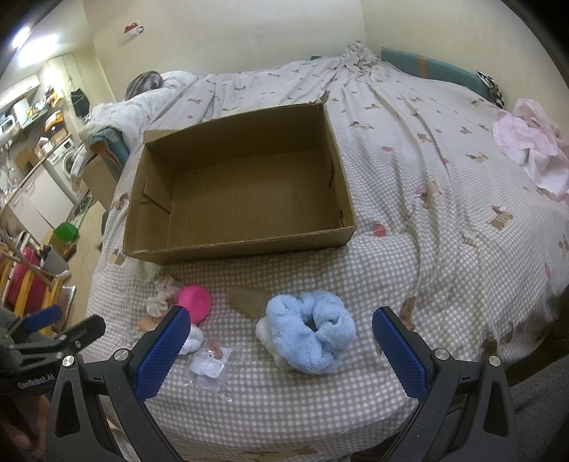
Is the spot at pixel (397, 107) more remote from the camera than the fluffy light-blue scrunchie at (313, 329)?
Yes.
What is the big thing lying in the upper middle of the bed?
An open brown box
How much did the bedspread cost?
Can't tell from the photo
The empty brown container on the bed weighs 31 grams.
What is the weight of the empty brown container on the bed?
It weighs 31 grams.
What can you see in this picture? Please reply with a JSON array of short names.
["open brown box", "patterned white bedspread", "light-blue ruffled fabric piece", "round bright pink item", "pale scrunched fabric pieces", "pale pink cloth", "blue gripper pads"]
